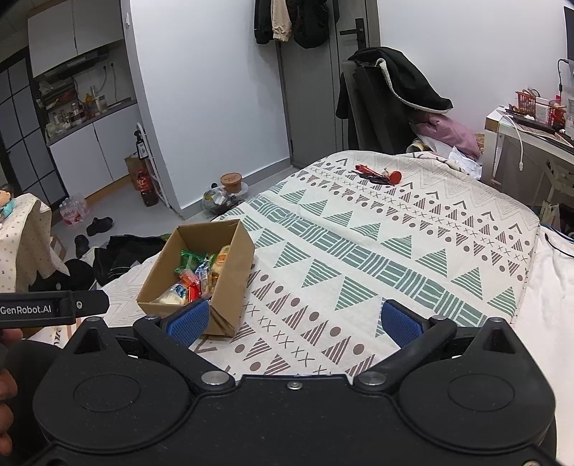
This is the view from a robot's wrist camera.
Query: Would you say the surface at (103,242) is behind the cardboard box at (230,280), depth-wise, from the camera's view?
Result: Yes
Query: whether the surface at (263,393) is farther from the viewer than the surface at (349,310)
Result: No
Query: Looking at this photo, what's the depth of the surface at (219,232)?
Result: The camera is 20.2 in from the surface at (219,232).
